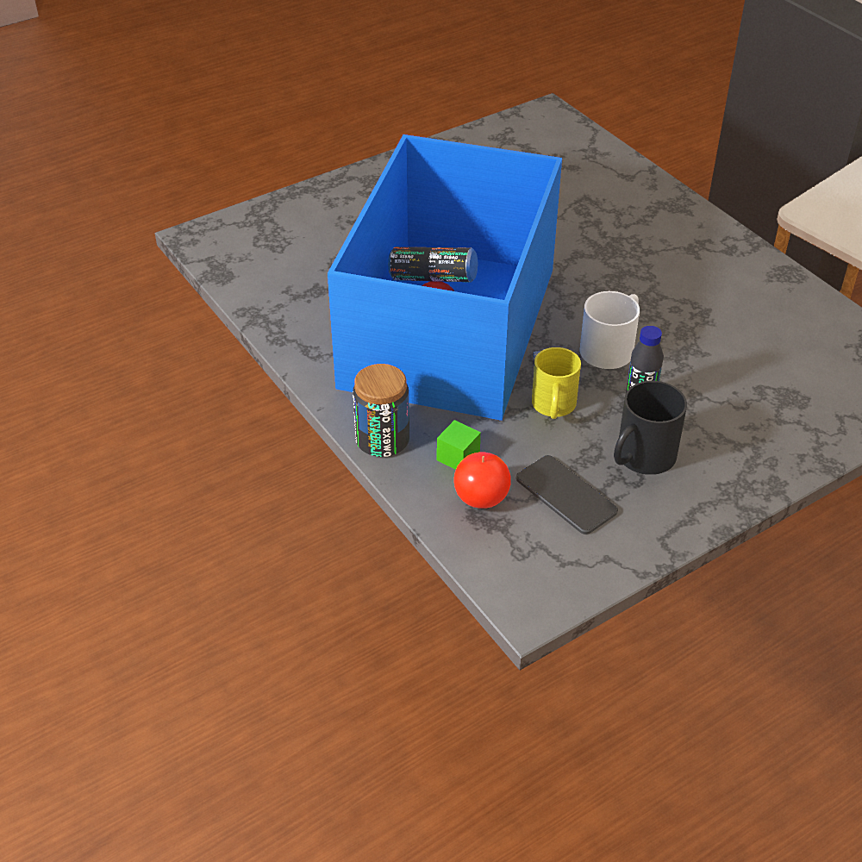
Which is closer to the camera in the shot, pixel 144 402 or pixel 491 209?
pixel 491 209

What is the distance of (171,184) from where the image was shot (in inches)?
142.37

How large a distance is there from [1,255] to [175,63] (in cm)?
109.7

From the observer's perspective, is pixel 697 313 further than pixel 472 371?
Yes

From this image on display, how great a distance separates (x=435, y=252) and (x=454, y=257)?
0.112 ft

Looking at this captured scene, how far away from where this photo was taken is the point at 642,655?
244.9 centimetres

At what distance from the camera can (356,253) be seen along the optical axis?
1862 mm

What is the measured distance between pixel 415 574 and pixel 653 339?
0.975 m

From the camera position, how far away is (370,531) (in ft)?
8.780

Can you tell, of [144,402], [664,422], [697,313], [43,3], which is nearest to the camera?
[664,422]

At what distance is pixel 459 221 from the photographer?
210.3 centimetres

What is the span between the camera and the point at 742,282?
2108mm

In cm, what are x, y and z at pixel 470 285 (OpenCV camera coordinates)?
(6.5, -24.2, 209.5)

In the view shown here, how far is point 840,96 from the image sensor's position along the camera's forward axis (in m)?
2.859

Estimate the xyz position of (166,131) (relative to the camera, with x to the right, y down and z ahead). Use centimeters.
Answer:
(-80.3, -91.0, 382.3)

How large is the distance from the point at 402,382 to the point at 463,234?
1.517ft

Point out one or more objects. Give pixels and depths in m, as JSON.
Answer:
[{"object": "jar", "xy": [381, 410], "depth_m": 1.742}]

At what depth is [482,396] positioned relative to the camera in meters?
1.845
